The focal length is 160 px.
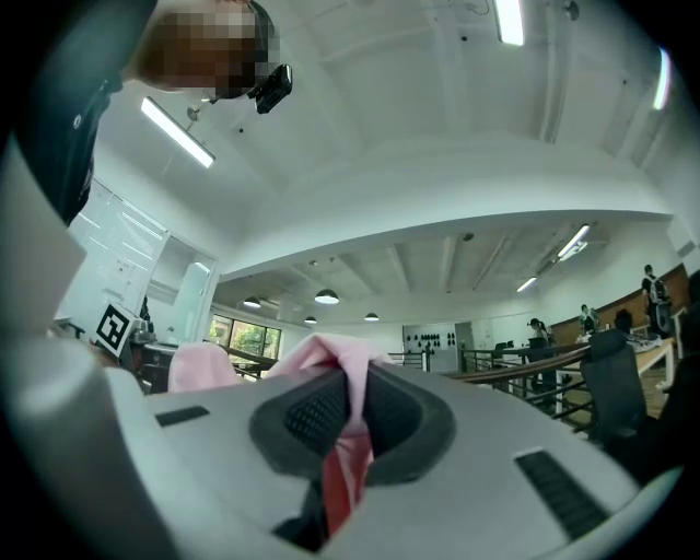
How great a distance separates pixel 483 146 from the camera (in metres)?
1.509

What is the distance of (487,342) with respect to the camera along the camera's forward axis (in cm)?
565.5

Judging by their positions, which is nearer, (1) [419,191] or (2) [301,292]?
(1) [419,191]

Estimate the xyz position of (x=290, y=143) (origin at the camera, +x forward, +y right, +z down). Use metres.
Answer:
(2.067, -1.030, -2.119)

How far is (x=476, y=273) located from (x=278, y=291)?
8.189 meters

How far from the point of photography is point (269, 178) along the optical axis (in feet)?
8.143

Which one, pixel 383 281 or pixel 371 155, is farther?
pixel 383 281

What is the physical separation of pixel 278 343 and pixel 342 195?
7.637m

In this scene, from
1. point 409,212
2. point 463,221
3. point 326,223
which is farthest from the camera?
point 326,223

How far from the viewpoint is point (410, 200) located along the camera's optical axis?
1.566 metres

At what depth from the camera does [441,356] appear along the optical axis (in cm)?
720.7

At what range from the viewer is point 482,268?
4987mm

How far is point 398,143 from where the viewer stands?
2037 mm

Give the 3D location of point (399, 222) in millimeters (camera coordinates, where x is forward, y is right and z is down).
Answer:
(1490, 416, -529)

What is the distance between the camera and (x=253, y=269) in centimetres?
233.4

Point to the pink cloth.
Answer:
(356, 377)

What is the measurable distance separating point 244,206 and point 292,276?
10.996 feet

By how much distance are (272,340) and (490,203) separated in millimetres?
8653
